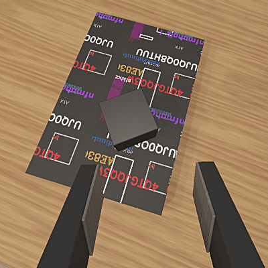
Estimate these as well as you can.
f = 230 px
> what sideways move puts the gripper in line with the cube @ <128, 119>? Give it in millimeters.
17 millimeters left
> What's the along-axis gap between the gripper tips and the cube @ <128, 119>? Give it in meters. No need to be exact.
0.12 meters
